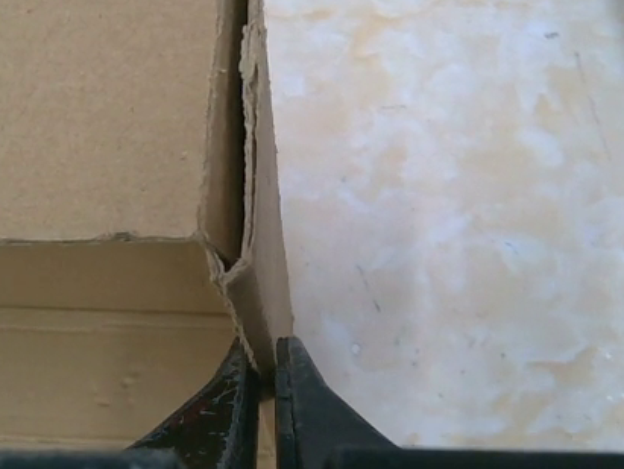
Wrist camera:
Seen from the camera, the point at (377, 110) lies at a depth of 30.9 centimetres.
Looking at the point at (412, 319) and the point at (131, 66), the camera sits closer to the point at (131, 66).
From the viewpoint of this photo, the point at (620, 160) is 28.4 centimetres away.
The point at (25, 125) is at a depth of 10.1 centimetres.
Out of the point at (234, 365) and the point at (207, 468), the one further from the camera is the point at (234, 365).
